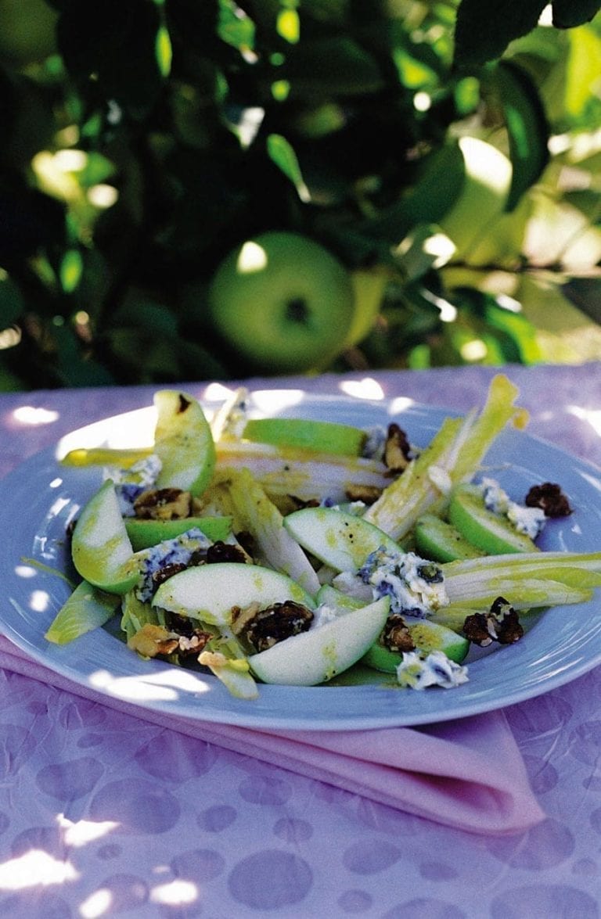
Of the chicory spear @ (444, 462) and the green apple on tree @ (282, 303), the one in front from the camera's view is the chicory spear.
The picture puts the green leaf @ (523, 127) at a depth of 100 centimetres.
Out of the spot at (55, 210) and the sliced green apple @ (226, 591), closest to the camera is the sliced green apple @ (226, 591).
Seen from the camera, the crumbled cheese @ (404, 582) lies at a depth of 64 centimetres.
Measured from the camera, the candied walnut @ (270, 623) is 62 centimetres away.
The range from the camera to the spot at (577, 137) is 115 centimetres.
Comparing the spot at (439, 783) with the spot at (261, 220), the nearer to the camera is the spot at (439, 783).
